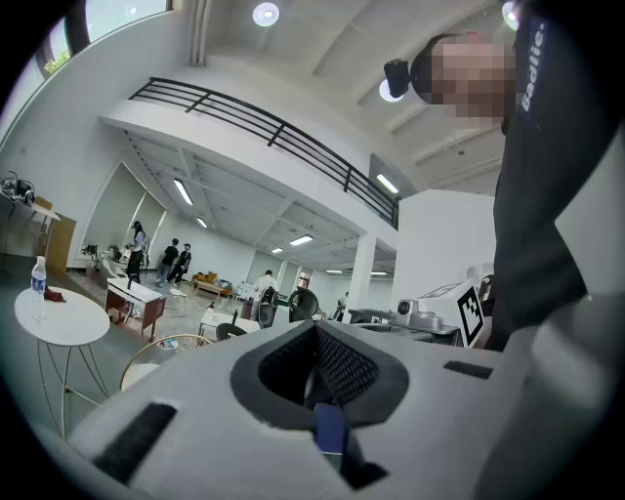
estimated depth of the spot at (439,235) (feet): 7
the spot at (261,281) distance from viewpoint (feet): 11
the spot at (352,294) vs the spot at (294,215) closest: spot at (352,294)
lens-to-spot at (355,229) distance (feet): 8
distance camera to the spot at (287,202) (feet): 8
